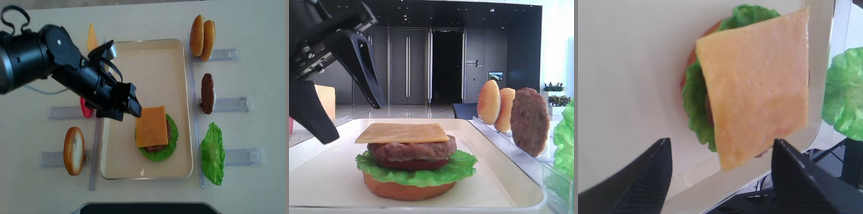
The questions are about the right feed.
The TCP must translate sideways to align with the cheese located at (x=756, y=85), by 0.02 meters right.
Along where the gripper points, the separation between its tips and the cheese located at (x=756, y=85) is 0.03 meters.
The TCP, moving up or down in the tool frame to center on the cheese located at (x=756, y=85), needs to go 0.03 meters up.
